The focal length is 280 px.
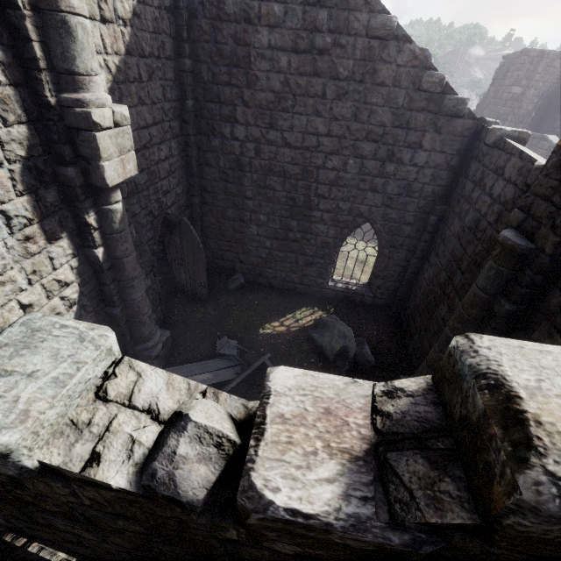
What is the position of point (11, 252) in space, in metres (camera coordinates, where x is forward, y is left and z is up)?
(4.46, 4.27, 0.45)

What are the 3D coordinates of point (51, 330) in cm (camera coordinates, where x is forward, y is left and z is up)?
(193, 158, -34)

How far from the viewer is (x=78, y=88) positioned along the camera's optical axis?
453 cm

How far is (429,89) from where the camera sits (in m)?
7.62

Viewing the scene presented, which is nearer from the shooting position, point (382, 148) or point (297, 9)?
point (297, 9)

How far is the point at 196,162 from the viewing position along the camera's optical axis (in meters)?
9.64

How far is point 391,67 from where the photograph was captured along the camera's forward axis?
7520 mm

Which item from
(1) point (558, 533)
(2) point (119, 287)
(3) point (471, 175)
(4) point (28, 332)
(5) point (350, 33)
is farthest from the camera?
(3) point (471, 175)

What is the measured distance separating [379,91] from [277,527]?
9578 mm

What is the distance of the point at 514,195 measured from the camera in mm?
6059

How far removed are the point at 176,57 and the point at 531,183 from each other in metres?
9.30

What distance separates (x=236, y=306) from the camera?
1103 cm

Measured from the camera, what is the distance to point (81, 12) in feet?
13.9

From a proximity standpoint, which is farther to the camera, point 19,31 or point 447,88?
point 447,88

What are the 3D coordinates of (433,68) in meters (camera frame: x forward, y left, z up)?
(7.42, -4.05, 5.60)

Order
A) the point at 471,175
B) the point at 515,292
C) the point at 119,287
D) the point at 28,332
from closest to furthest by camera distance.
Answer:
the point at 28,332
the point at 515,292
the point at 119,287
the point at 471,175

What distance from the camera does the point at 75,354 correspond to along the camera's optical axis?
5.88ft

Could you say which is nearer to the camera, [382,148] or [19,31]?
[19,31]

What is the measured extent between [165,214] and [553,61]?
1065 inches

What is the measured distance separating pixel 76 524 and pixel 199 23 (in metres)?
10.5

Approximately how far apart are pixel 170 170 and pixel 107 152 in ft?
12.6

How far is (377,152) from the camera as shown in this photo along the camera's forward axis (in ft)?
28.5

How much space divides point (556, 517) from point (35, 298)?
668cm
